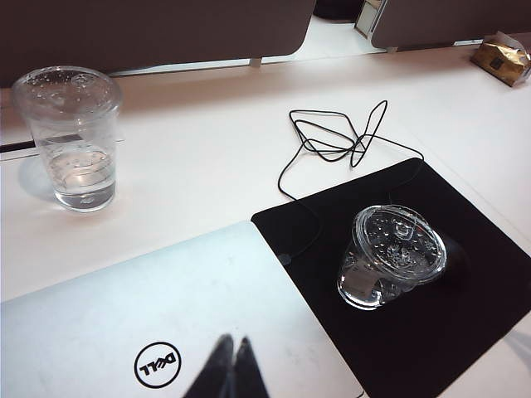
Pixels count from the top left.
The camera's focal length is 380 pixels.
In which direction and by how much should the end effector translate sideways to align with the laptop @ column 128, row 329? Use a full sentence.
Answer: For the fingers to line up with the laptop @ column 128, row 329, the hand should shift 12.7 cm to the left.
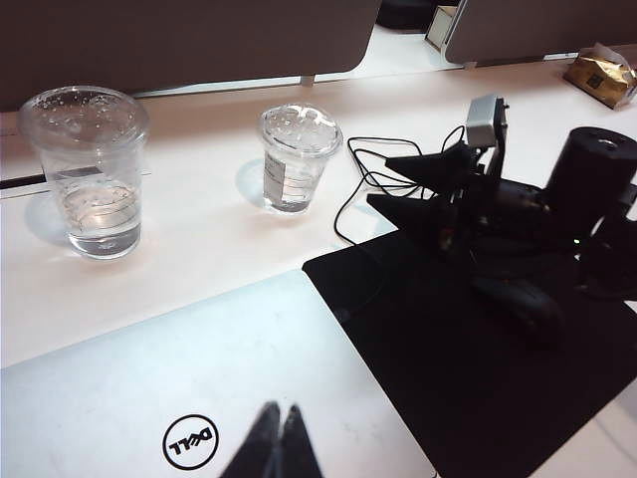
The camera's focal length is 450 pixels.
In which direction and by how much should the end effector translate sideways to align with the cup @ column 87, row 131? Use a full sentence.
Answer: For the fingers to line up with the cup @ column 87, row 131, the hand should shift 18.3 cm to the left.
